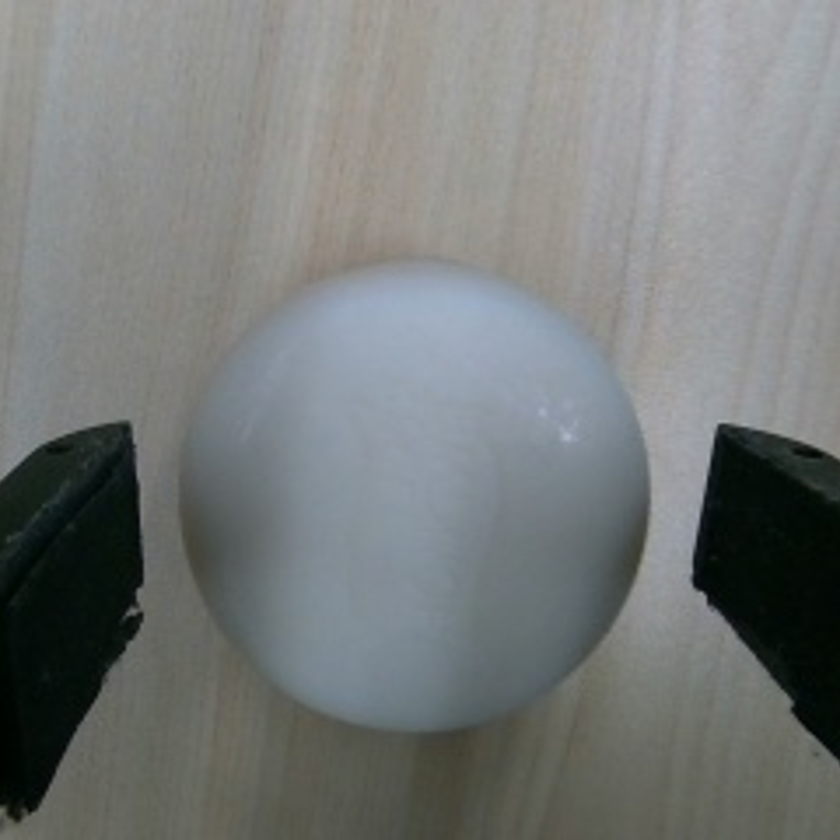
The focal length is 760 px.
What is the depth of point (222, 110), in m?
0.128
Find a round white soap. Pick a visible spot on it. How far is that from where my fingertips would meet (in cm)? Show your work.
Where the fingertips would meet: pixel (418, 470), depth ≈ 11.4 cm
Round white soap: pixel (411, 491), depth ≈ 9.8 cm
Ahead = object depth - fingertip depth = 9.8 - 11.4 = -1.6 cm
Right of the fingertips ≈ -0.2 cm
Down from the fingertips ≈ 0.2 cm
Distance = √(ahead² + right² + down²) = √((-1.6)² + (-0.2)² + 0.2²) = 1.6 cm
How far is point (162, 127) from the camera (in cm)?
12.8
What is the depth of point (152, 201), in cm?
13.0
